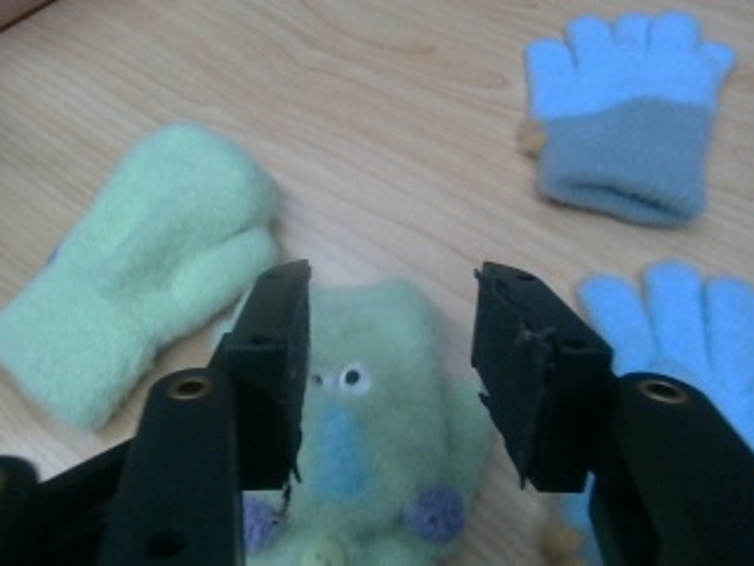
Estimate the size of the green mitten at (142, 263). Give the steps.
True size ≈ 10.6 cm
Endpoints: (17, 381), (251, 161)
Size in pixels = √((251 − 17)² + (381 − 161)²) = 321 px
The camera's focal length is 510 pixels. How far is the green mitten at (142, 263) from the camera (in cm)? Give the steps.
Distance = focal length × true size ÷ size in pixels = 510 × 10.6 ÷ 321 = 16.8 cm
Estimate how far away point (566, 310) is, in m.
0.08
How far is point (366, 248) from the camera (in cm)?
19.9
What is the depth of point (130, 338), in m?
0.16
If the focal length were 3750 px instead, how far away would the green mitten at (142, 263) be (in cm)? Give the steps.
Distance = focal length × true size ÷ size in pixels = 3750 × 10.6 ÷ 321 = 123.8 cm
